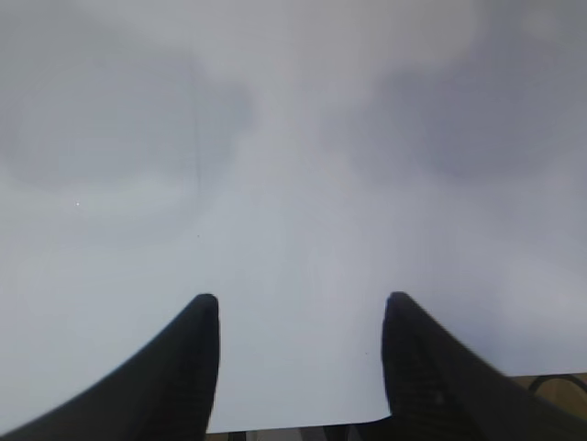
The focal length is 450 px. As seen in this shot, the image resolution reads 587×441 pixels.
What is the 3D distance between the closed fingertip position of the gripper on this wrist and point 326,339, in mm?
141

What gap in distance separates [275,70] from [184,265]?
0.11m

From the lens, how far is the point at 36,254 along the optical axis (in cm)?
22.6

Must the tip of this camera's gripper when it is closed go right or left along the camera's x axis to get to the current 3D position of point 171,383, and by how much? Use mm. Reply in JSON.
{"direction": "left", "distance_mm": 24}

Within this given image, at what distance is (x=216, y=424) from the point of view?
25.0cm

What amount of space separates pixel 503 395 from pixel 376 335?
0.19 metres

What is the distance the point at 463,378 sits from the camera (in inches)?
3.10

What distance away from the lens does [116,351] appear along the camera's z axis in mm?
238

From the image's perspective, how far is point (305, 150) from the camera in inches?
9.35

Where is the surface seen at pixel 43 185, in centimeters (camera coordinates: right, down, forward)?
(-12.2, -1.0, 22.2)

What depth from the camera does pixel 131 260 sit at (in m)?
0.23

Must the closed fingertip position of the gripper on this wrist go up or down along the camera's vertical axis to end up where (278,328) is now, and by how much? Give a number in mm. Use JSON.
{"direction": "down", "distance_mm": 36}

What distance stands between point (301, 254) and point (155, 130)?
0.325 feet

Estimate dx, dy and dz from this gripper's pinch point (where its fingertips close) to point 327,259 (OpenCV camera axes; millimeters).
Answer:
(17, -2, 127)

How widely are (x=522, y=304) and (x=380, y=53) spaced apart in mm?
168

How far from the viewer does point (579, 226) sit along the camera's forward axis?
267mm

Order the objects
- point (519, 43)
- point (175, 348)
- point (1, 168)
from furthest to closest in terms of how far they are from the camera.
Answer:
point (519, 43) > point (1, 168) > point (175, 348)

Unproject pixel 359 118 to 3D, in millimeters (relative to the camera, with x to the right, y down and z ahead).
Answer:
(35, -46, 239)

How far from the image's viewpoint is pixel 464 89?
0.24 m

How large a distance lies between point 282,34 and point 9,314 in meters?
0.20

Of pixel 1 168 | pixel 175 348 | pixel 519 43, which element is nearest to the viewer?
pixel 175 348

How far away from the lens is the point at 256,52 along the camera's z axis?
0.743 feet

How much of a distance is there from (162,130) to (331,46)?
96mm

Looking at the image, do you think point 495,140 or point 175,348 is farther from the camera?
point 495,140

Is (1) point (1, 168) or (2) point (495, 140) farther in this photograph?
(2) point (495, 140)

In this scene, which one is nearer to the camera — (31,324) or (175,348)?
(175,348)

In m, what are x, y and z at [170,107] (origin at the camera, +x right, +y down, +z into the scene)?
(-0.061, -0.049, 0.225)
